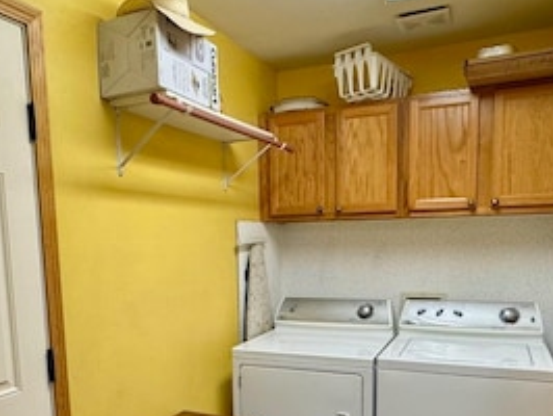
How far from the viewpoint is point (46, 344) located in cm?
164

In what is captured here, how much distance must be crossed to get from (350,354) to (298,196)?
40.4 inches

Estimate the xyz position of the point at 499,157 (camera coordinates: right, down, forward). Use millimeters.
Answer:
(1069, -208, 2701)

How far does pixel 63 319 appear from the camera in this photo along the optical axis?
1.70 metres

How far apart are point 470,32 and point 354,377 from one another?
186cm

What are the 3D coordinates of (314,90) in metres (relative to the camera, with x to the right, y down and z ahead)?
(0.22, -0.66, 3.38)

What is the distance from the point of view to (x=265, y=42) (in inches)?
117

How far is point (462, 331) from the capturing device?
276cm

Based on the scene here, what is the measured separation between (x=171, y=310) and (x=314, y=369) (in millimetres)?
727

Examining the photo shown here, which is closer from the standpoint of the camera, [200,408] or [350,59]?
[200,408]

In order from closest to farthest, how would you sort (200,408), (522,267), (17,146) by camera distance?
(17,146) → (200,408) → (522,267)

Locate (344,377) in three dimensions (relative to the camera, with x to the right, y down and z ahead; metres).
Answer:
(0.31, 0.79, 2.34)

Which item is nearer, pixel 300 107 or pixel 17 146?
pixel 17 146

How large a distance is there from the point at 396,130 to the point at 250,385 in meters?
1.53

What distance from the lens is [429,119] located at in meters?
2.86

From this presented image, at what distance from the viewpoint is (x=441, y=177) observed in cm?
282

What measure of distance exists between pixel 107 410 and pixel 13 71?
119 centimetres

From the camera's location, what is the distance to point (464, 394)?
84.3 inches

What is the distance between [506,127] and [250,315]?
1.59 meters

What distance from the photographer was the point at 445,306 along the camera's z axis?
292 cm

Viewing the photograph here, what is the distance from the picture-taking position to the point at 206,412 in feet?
8.16

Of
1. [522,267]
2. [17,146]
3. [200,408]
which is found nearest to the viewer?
[17,146]

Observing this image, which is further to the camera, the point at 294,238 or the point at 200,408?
the point at 294,238
